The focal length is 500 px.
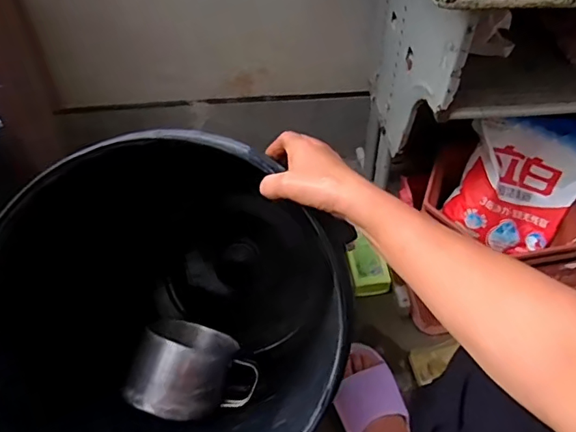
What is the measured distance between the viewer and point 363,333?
97.8cm

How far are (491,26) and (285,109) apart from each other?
1.681ft

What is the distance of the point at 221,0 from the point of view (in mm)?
878

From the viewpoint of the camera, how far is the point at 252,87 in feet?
3.396

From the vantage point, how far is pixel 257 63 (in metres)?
0.993

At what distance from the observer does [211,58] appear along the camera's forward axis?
0.970m

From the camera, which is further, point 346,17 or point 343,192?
point 346,17

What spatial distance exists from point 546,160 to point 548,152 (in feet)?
0.053

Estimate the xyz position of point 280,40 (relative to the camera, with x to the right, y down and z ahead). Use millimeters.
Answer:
(-14, -345, 962)

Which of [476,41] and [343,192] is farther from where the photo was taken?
[476,41]

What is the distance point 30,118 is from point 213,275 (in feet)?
1.447

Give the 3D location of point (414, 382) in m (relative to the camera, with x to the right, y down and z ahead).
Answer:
(0.223, 0.287, 0.896)

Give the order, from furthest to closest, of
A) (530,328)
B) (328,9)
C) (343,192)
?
1. (328,9)
2. (343,192)
3. (530,328)

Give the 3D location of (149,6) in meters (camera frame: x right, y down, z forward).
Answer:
(-0.235, -0.362, 0.866)

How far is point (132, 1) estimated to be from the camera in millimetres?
855

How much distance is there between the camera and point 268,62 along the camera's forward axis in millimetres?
995

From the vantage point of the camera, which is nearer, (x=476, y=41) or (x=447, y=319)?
(x=447, y=319)

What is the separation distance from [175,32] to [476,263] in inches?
28.99

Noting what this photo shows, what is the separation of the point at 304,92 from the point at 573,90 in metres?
0.541

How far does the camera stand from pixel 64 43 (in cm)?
90.3

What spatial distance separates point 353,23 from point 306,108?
21.7 cm

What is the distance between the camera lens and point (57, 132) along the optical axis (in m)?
1.013

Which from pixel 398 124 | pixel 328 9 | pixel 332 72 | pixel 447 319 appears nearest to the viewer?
pixel 447 319
